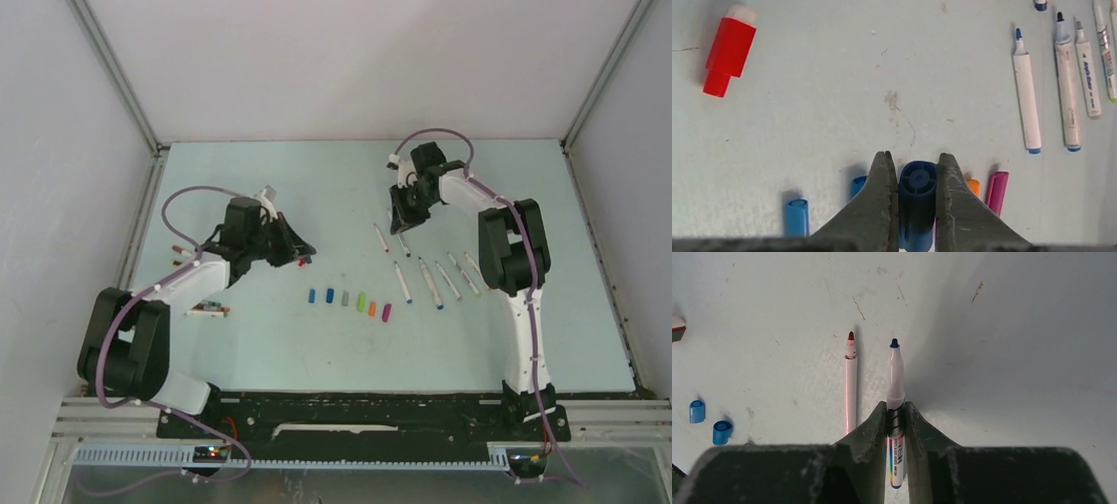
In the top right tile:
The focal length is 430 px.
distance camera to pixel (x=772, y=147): 8.6 inches
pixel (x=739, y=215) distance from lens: 8.5 inches
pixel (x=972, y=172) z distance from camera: 12.9 inches
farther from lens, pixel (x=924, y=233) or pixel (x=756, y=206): pixel (x=756, y=206)
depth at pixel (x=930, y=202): 4.6 inches
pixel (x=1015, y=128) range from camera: 13.9 inches
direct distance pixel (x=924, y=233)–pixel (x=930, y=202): 0.6 inches
